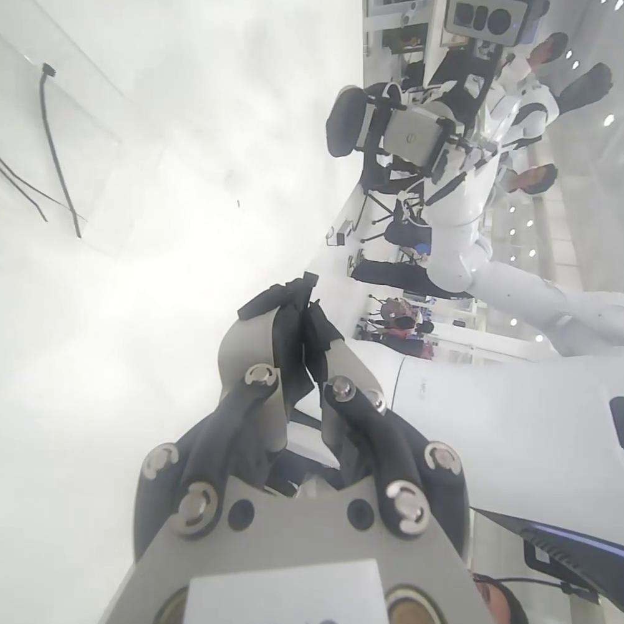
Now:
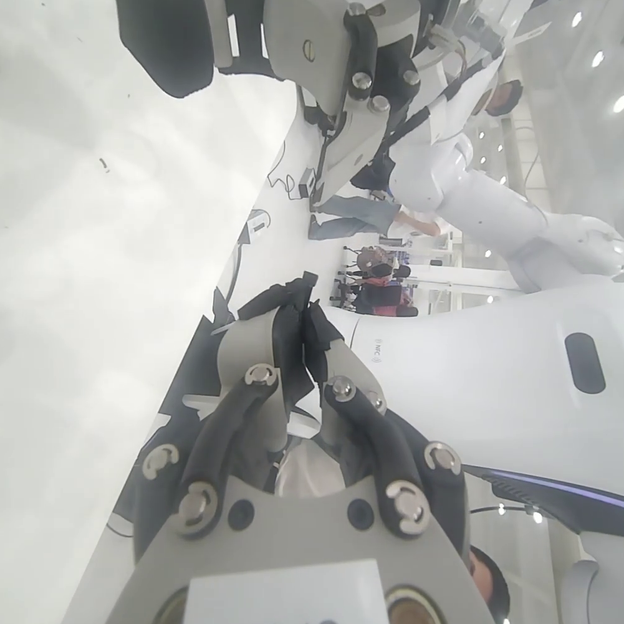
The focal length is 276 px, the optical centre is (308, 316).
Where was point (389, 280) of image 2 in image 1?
[411, 334]
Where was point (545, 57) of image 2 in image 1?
[577, 148]
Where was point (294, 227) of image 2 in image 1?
[327, 271]
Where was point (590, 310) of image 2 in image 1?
out of view
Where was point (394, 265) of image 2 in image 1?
[418, 319]
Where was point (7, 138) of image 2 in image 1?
[191, 181]
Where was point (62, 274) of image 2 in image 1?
[193, 280]
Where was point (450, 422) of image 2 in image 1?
[492, 467]
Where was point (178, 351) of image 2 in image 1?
hidden
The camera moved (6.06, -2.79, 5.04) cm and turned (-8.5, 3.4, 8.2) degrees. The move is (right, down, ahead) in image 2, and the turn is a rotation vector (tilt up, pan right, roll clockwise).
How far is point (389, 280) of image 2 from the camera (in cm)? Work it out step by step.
Same point in image 1: (411, 334)
Lens distortion: small
Without the rotation = (411, 334) rotated by (8.5, -3.4, -8.2) degrees = (392, 280)
Shift in x = 392 - 389 = 3 px, too small to triangulate
Depth ≈ 405.7 cm
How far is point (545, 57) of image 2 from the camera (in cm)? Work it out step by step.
Same point in image 1: (577, 148)
Lens distortion: small
Without the rotation = (577, 148) rotated by (8.5, -3.4, -8.2) degrees = (545, 58)
Shift in y = 58 - 57 = 1 px, too small to triangulate
Depth ≈ 462.6 cm
